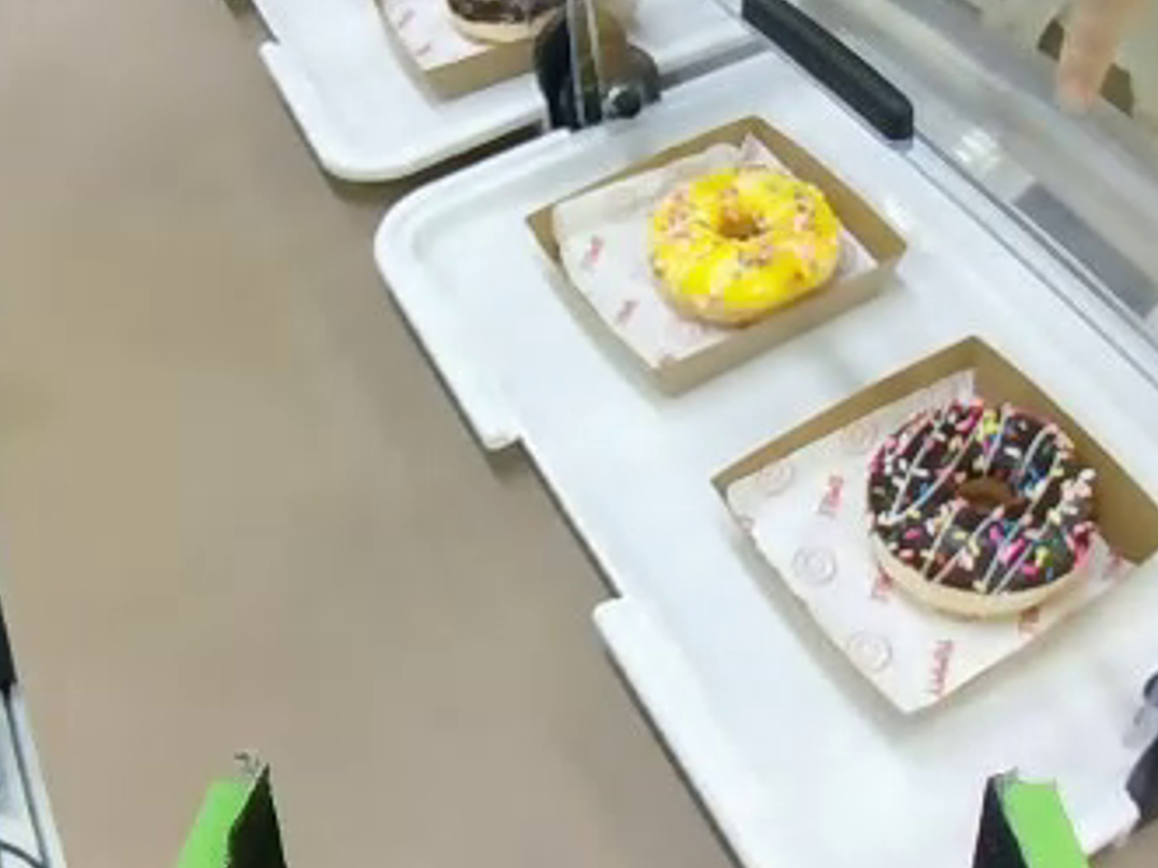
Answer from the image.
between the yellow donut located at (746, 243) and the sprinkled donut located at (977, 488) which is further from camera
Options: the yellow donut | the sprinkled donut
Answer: the yellow donut
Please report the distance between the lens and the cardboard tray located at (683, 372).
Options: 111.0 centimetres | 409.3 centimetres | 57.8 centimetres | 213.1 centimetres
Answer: 57.8 centimetres
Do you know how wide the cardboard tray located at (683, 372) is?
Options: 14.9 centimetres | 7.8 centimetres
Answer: 14.9 centimetres
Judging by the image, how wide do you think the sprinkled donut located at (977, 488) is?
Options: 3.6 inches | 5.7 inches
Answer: 3.6 inches
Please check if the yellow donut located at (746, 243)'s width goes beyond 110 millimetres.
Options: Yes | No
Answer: No
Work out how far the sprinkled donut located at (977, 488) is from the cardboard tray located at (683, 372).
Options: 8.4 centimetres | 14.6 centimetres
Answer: 14.6 centimetres
